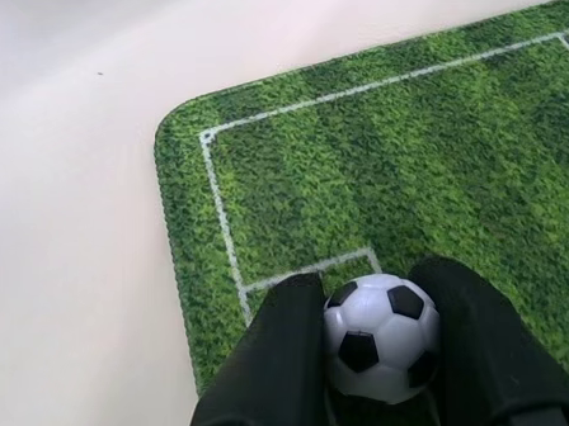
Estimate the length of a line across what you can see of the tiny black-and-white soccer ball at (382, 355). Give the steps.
Physical span ≈ 2.1 cm
Edge pixels: (382, 274), (382, 401)
Apparent span = 401 - 274 = 127 px
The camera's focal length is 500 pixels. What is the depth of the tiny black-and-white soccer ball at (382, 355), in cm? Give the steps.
Depth = focal length · physical span / apparent span = 500 · 2.1 / 127 = 8.3 cm
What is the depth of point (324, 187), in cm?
11.7
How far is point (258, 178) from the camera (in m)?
0.118
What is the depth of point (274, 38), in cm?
14.7
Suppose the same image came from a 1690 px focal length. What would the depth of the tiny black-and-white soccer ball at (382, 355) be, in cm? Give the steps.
Depth = focal length · physical span / apparent span = 1690 · 2.1 / 127 = 27.9 cm
